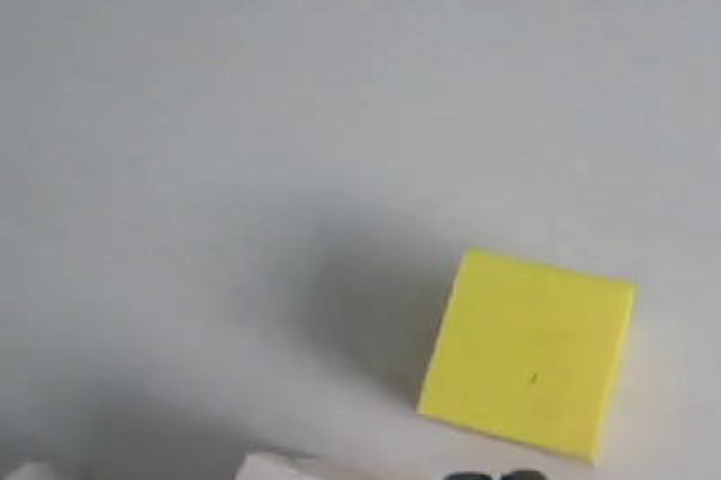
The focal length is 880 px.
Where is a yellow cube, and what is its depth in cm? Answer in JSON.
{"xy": [526, 359], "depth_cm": 29.0}
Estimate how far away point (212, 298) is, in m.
0.378
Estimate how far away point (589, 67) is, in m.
0.382
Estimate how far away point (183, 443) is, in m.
0.362
